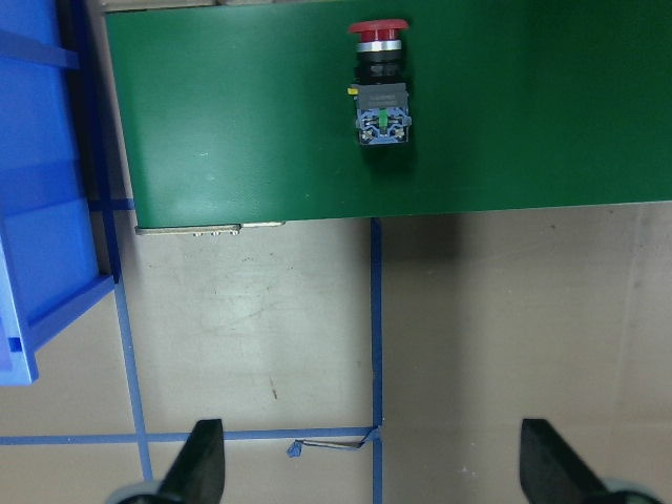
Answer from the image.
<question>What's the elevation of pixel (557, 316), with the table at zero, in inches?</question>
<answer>roughly 0.0 inches</answer>
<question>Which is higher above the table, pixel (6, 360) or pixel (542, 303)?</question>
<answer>pixel (6, 360)</answer>
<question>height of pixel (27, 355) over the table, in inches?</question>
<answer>roughly 5.6 inches</answer>
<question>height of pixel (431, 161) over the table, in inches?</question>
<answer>roughly 2.5 inches</answer>
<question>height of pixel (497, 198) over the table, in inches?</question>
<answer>roughly 2.6 inches</answer>
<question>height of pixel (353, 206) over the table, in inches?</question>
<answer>roughly 2.6 inches</answer>
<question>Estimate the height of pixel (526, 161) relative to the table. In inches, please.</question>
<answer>roughly 2.5 inches</answer>
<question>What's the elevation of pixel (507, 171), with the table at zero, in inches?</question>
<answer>roughly 2.6 inches</answer>
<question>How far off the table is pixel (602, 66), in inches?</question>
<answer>roughly 2.5 inches</answer>
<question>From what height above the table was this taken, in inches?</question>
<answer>roughly 17.2 inches</answer>
